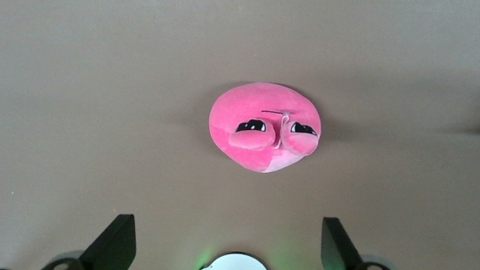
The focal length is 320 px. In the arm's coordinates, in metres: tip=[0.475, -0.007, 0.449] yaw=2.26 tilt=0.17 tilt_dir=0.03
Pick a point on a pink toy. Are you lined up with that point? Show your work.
Pink toy: pixel (265, 125)
Where the gripper would land: (263, 112)
Error right in the picture ≈ 0.005 m
Error up in the picture ≈ -0.009 m
Picture right, in the arm's axes = (cos(yaw), sin(yaw)) = (cos(2.26), sin(2.26)) = (-0.636, 0.772)
Picture up, in the arm's axes = (-sin(yaw), cos(yaw)) = (-0.772, -0.636)
Move = error right * picture right + error up * picture up = 0.005 * (-0.636, 0.772) + (-0.009) * (-0.772, -0.636) = (0.004, 0.010) m
Target = tip + move = (0.475, -0.007) + (0.004, 0.010) = (0.479, 0.003) m
Distance to move = sqrt(0.004^2 + 0.010^2) = 0.011 m
Lined up (within 0.02 m)? 0.011 < 0.02, so yes
